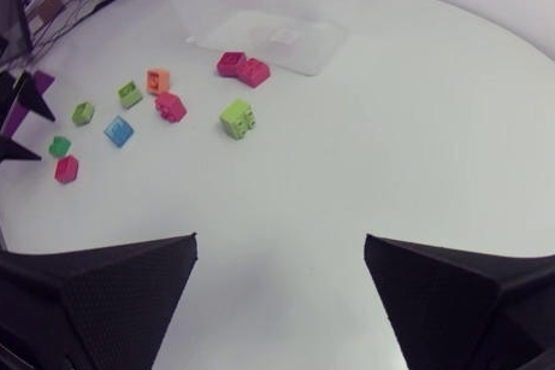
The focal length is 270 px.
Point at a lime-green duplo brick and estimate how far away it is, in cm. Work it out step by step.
Position in the image: (237, 117)
Edges: (226, 132), (251, 106)
Apparent size = sqrt((251 - 226)**2 + (132 - 106)**2) = 36 px
True size ~ 3.9 cm
Depth = focal length * true size / apparent size = 270 * 3.9 / 36 = 29.2 cm
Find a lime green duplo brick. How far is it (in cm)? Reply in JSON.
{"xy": [84, 109], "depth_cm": 35.3}
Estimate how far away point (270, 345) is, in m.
0.199
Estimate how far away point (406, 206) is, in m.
0.245
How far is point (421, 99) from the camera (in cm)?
30.7
